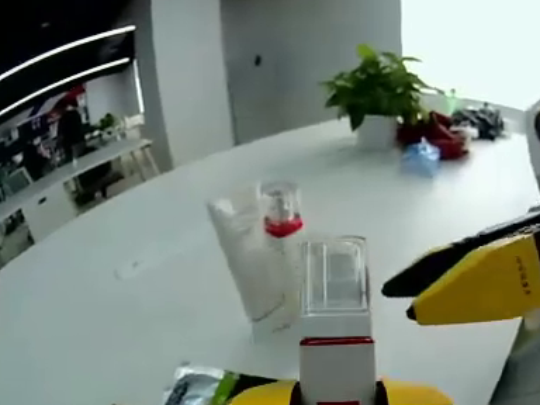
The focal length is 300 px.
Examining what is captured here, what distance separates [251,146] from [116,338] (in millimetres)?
994

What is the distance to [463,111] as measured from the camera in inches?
44.93

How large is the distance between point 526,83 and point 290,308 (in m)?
2.200

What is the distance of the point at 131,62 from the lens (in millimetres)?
5310

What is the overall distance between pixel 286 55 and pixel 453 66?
162.8 centimetres

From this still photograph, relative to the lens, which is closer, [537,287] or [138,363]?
[537,287]

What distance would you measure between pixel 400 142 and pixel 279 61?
2298 mm

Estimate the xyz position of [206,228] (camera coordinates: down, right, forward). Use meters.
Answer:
(0.052, -0.137, 0.625)

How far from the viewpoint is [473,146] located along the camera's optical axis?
96.3 cm

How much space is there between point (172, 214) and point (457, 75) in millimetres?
2118

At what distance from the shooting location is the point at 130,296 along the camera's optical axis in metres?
0.453

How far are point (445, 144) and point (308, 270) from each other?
880 mm

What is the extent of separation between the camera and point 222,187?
2.748 feet

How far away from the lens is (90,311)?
43.3cm

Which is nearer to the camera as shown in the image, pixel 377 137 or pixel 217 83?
pixel 377 137

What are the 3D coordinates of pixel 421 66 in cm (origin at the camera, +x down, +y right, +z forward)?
(-110.8, 108.6, 192.2)

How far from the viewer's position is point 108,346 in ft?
1.154

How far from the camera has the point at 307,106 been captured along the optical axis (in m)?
2.855

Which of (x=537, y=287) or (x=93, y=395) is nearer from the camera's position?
(x=537, y=287)

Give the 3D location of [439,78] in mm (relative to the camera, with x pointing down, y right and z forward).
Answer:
(-1008, 1203, 1853)

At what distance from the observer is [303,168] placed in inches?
34.81

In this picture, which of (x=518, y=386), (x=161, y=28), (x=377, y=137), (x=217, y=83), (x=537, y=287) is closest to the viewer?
(x=537, y=287)

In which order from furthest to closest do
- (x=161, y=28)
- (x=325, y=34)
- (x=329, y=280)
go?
(x=325, y=34) > (x=161, y=28) > (x=329, y=280)
